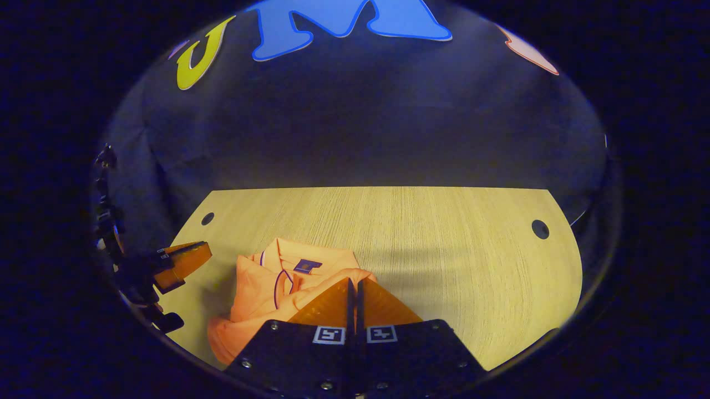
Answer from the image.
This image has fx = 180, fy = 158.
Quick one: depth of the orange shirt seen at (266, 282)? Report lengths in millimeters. 239 mm
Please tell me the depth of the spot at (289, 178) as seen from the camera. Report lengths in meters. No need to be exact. 0.43 m
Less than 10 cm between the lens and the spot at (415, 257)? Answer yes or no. no
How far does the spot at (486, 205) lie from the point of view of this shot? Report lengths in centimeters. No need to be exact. 30 cm
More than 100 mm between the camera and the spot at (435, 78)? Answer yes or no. yes
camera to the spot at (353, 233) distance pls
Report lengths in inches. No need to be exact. 12 in
